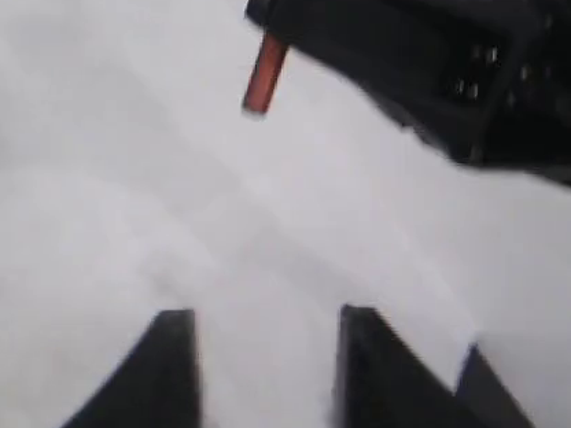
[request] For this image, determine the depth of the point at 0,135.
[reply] 415 millimeters
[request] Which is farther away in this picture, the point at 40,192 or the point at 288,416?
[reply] the point at 288,416
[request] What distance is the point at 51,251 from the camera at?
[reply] 406 millimeters
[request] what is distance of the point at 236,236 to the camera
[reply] 526 millimeters
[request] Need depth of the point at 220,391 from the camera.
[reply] 453 millimeters
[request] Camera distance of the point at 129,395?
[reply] 88 millimeters
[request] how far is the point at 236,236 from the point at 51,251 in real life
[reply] 158 millimeters
